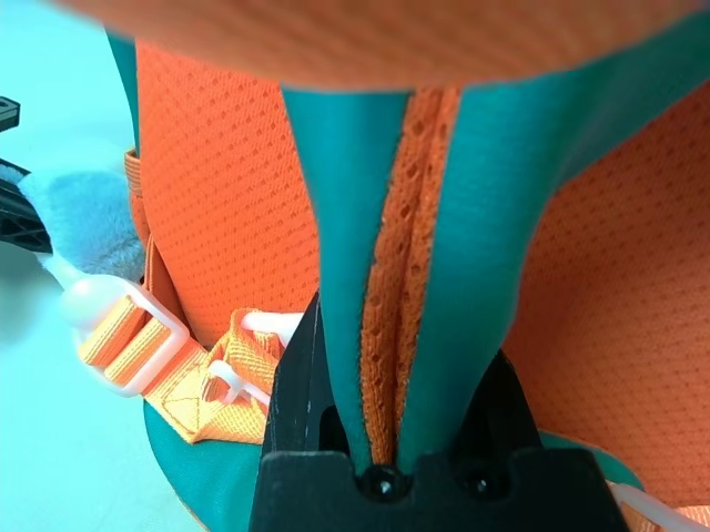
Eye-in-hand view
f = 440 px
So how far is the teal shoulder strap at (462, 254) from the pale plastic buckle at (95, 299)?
about 4.6 inches
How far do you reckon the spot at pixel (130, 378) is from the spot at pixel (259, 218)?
about 2.5 inches
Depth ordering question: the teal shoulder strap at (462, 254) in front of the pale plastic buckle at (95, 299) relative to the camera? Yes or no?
yes
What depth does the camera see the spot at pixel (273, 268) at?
about 4.7 inches
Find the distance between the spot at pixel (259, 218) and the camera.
about 4.5 inches
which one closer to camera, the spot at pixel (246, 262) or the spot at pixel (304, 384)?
the spot at pixel (304, 384)
